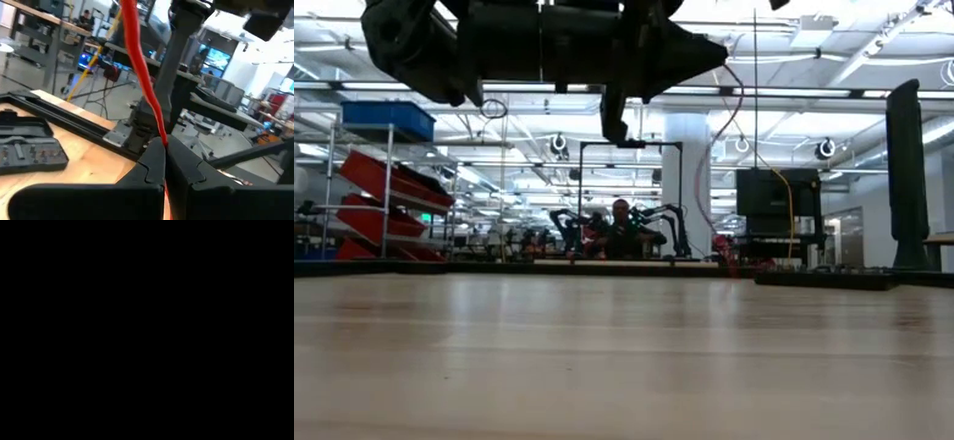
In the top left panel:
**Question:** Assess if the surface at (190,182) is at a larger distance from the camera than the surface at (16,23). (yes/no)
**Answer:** no

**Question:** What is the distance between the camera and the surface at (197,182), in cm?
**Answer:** 6

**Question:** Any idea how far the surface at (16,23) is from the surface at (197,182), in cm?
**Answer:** 401

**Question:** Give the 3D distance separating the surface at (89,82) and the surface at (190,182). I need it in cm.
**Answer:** 408

